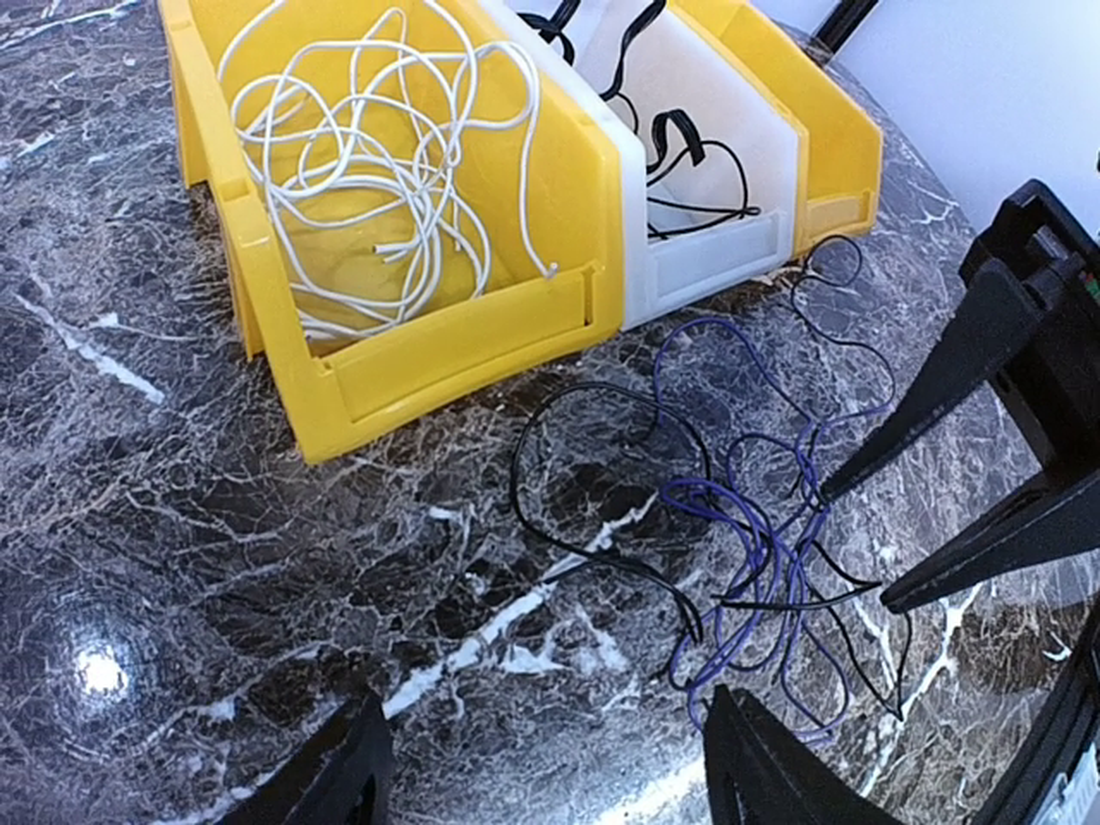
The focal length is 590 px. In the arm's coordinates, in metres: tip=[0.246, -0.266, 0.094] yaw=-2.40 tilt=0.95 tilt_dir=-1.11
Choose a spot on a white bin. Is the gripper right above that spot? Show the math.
White bin: at (705, 258)
Going straight down, the gripper lands at: (449, 713)
Error right in the picture ≈ 0.087 m
Error up in the picture ≈ 0.166 m
Picture right, in the arm's axes = (cos(yaw), sin(yaw)) = (cos(-2.40), sin(-2.40)) = (-0.737, -0.675)
Picture up, in the arm's axes = (-sin(yaw), cos(yaw)) = (0.675, -0.737)
Move = error right * picture right + error up * picture up = 0.087 * (-0.737, -0.675) + 0.166 * (0.675, -0.737) = (0.048, -0.181) m
Goal = tip + move = (0.246, -0.266) + (0.048, -0.181) = (0.294, -0.447) m
Distance to move = sqrt(0.048^2 + (-0.181)^2) = 0.187 m
Lined up (within 0.02 m)? 0.187 >= 0.02, so no
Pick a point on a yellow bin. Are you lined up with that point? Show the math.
Yellow bin: at (464, 353)
Going straight down, the gripper lands at: (449, 713)
Error right in the picture ≈ -0.008 m, after correcting for the viewing angle (in raw pixels, the point is right of the landing spot)
Error up in the picture ≈ 0.102 m
Picture right, in the arm's axes = (cos(yaw), sin(yaw)) = (cos(-2.40), sin(-2.40)) = (-0.737, -0.675)
Picture up, in the arm's axes = (-sin(yaw), cos(yaw)) = (0.675, -0.737)
Move = error right * picture right + error up * picture up = -0.008 * (-0.737, -0.675) + 0.102 * (0.675, -0.737) = (0.075, -0.070) m
Goal = tip + move = (0.246, -0.266) + (0.075, -0.070) = (0.321, -0.336) m
Distance to move = sqrt(0.075^2 + (-0.070)^2) = 0.103 m
Lined up (within 0.02 m)? 0.103 >= 0.02, so no
